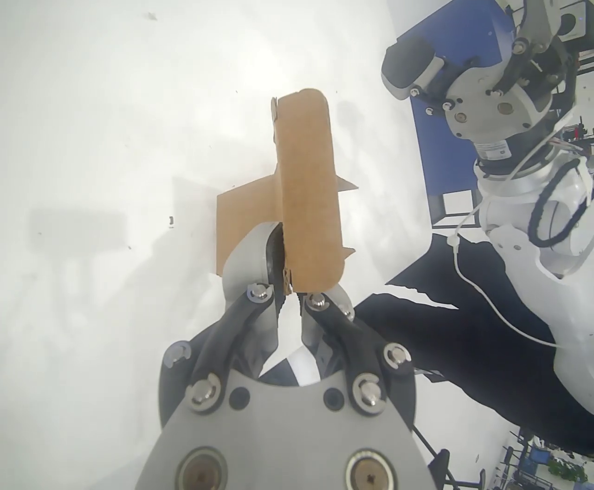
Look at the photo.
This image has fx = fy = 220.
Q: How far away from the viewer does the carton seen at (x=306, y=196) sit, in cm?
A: 9.2 cm
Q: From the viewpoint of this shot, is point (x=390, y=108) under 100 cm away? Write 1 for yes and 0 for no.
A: 1
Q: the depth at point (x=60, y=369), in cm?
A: 17.0 cm
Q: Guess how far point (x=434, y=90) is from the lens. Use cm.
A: 19.7 cm
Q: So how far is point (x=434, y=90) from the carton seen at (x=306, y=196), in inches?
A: 8.2 in
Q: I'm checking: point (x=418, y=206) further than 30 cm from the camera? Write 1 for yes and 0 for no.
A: 1
